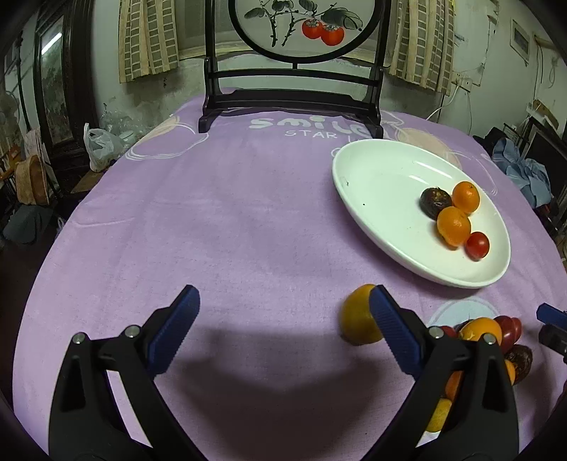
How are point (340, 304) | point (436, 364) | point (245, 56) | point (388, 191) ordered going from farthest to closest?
1. point (245, 56)
2. point (388, 191)
3. point (340, 304)
4. point (436, 364)

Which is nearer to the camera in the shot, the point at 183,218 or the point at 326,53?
the point at 183,218

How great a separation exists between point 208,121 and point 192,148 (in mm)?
108

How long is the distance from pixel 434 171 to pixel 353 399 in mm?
333

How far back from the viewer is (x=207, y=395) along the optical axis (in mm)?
102

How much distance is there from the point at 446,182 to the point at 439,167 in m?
0.029

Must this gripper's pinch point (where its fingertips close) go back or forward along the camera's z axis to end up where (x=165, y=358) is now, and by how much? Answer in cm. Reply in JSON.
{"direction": "back", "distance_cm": 6.6}

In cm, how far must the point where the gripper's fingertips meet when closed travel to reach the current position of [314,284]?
4.4

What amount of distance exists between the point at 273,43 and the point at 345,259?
420 mm

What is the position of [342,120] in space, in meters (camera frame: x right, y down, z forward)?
(0.124, -0.218, 0.408)

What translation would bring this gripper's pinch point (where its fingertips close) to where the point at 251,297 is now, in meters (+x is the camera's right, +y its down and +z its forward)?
(-0.024, 0.019, 0.025)

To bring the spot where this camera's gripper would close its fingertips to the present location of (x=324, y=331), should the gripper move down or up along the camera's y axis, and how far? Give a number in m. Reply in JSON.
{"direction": "down", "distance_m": 0.041}

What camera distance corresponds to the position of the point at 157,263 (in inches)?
6.54

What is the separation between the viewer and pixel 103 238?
174 mm

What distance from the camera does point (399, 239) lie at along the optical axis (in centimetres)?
19.5

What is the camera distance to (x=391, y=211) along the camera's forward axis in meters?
0.223

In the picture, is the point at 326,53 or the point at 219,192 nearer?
the point at 219,192

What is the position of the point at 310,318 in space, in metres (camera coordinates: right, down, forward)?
(0.020, 0.068, 0.147)

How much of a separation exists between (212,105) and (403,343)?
1.554 ft

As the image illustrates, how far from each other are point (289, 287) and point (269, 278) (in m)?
0.018

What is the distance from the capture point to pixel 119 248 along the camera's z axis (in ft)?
0.557

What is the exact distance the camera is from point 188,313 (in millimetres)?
93

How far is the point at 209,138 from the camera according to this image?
0.334 meters

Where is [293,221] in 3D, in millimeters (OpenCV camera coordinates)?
(10, -4, 211)

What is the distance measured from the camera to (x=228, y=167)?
10.56 inches

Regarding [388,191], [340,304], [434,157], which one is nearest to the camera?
[340,304]

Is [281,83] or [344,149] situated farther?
[281,83]
